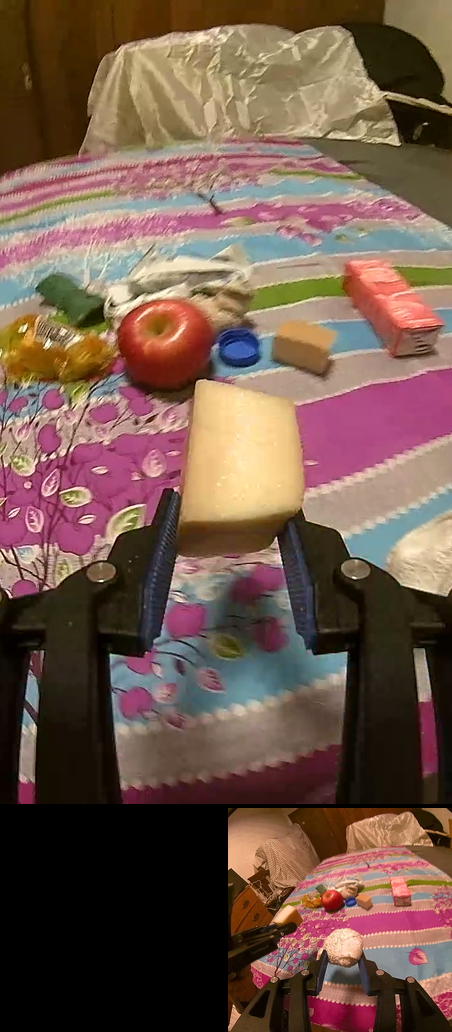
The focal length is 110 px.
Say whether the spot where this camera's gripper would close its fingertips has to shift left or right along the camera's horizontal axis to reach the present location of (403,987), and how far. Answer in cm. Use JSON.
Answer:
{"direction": "right", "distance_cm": 4.6}

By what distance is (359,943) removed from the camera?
0.366 feet

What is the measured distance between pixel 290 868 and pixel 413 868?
1.517 metres

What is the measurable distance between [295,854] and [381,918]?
1.858 metres

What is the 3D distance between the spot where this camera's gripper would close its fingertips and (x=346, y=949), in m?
0.024

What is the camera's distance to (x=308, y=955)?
0.859 feet

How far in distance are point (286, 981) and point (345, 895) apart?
0.357m

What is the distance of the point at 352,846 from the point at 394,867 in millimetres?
1111

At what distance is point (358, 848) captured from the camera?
4.114ft

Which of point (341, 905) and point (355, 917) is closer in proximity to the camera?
point (355, 917)

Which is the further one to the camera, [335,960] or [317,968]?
[335,960]

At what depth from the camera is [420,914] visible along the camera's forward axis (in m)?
0.235

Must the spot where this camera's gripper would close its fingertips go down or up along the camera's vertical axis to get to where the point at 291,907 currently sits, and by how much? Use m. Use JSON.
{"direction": "up", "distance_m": 0.068}

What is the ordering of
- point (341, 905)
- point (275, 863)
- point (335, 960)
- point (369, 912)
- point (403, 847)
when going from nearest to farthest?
point (335, 960) < point (369, 912) < point (341, 905) < point (403, 847) < point (275, 863)

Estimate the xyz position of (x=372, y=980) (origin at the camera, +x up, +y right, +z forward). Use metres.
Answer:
(-0.046, 0.025, 0.070)

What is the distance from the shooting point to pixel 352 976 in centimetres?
18.6

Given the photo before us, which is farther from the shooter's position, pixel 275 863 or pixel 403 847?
pixel 275 863

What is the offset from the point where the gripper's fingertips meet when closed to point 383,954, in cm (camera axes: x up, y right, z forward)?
(-2.7, 8.7, 7.2)

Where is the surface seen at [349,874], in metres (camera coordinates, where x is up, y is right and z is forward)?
(0.269, 0.055, 0.580)

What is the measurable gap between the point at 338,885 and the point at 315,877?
0.375 m

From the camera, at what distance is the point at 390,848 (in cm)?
81.1

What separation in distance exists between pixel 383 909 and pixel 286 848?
1.855 meters

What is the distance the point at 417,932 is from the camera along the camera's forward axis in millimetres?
203

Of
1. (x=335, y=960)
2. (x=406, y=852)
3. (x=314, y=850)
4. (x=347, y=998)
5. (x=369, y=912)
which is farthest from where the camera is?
(x=314, y=850)

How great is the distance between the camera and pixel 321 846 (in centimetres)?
204.8

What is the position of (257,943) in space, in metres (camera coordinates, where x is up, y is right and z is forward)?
(-0.026, -0.097, 0.094)

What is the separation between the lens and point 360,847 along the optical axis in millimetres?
1237
